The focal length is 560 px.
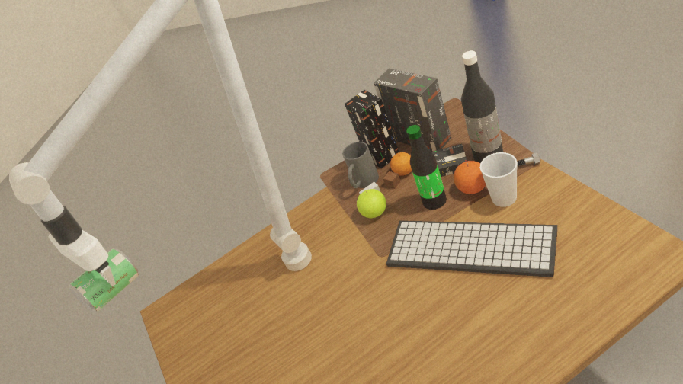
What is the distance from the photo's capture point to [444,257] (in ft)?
4.048

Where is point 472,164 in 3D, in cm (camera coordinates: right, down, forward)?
(30.8, -6.4, 132.8)

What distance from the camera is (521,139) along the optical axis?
2333 millimetres

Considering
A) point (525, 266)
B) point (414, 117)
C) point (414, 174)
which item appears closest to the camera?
point (525, 266)

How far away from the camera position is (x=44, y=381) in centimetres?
223.1

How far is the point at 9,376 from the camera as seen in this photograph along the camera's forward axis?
2.310m

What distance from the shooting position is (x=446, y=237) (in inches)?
50.11

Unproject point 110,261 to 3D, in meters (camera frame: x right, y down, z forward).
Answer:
(-0.447, 0.135, 1.087)

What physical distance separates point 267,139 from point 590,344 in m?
2.159

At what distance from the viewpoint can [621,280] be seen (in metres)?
1.086

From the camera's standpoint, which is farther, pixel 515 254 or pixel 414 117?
pixel 414 117

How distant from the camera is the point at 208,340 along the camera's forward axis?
1304mm

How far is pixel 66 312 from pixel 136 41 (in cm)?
193.9

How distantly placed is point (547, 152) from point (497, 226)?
44.05 inches

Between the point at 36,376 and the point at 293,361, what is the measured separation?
160.1 centimetres

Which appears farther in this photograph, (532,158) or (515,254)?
(532,158)

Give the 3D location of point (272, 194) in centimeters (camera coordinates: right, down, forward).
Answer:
(-15.1, 0.6, 123.0)

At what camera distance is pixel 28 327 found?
2488 mm

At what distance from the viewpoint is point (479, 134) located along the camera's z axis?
1352 millimetres

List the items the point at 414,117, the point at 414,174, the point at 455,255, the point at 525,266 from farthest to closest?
the point at 414,117, the point at 414,174, the point at 455,255, the point at 525,266

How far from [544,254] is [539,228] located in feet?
0.228

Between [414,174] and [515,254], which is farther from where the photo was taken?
[414,174]

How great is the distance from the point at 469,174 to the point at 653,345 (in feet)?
2.622
